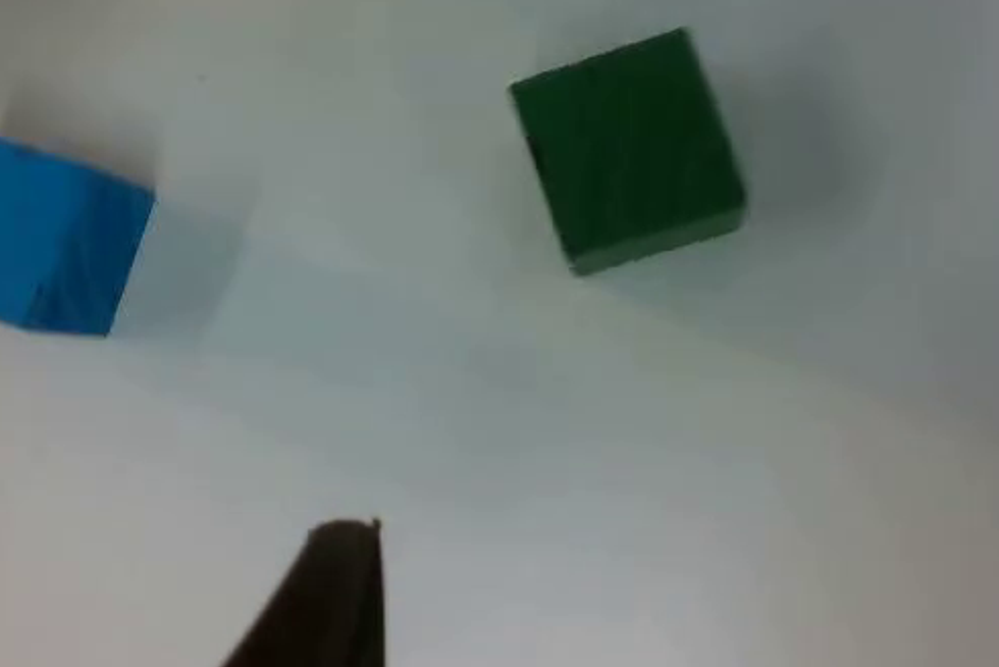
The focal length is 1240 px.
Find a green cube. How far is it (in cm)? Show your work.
Location: (626, 149)
Endpoints: (541, 183), (725, 123)
Apparent size = sqrt((725 - 541)^2 + (183 - 123)^2) = 194 px
Actual size: about 4.8 cm
Distance = focal length * actual size / apparent size = 1240 * 4.8 / 194 = 30.7 cm
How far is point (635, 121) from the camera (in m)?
0.316
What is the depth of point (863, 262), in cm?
34.9
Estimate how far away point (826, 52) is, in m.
0.357
